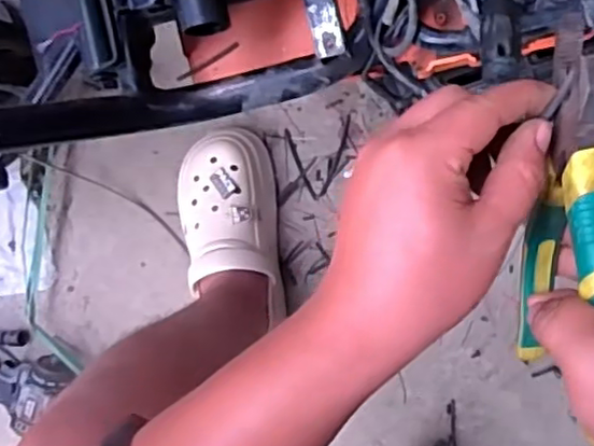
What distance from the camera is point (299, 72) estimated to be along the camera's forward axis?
0.563m

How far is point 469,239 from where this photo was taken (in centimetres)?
27.5

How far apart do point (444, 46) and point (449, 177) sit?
297 millimetres

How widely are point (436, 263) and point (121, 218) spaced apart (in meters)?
0.714

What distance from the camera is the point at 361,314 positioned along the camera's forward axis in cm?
28.1

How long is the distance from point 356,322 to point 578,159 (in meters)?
0.123

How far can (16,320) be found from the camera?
95.8 centimetres

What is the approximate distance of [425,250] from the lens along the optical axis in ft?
0.884

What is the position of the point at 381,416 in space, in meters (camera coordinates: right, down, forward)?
(0.111, 0.246, 0.851)

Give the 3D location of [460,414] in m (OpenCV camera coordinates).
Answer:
(0.210, 0.243, 0.837)

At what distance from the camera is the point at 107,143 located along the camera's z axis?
3.004 feet

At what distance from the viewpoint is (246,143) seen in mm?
831

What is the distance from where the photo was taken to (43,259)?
0.938m

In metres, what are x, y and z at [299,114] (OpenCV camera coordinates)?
(0.008, -0.133, 0.855)

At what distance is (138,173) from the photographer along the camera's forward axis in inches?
36.16
